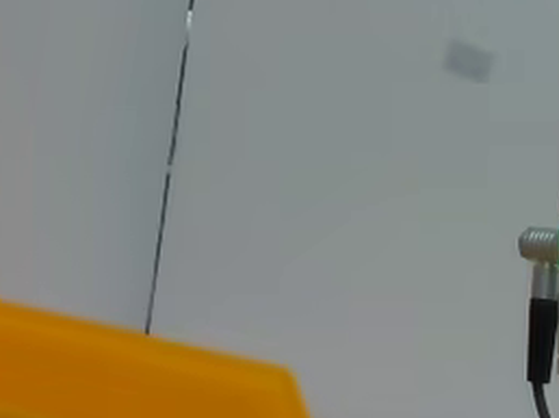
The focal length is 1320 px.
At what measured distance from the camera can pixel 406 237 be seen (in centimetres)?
86.8

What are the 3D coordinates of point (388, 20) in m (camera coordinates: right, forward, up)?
(0.072, 0.867, 0.125)

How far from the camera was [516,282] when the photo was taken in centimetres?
84.5

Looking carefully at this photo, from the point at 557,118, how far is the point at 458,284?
4.91 inches

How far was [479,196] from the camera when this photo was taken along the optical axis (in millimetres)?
850

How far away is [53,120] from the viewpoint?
0.775 m

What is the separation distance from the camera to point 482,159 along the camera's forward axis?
2.785ft

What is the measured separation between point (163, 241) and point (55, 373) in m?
0.354

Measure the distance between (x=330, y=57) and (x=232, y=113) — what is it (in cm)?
8.0

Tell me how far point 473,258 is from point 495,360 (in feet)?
0.216

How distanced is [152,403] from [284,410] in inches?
2.32

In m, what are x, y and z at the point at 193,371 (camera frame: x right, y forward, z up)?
(-0.035, 0.551, -0.067)

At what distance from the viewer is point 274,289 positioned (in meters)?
0.900

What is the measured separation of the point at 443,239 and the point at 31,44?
29.6 centimetres

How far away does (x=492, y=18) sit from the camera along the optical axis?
84.3 centimetres

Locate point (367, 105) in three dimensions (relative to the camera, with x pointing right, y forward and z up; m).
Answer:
(0.058, 0.873, 0.069)

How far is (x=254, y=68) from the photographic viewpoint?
0.899m

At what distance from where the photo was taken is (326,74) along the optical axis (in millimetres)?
883
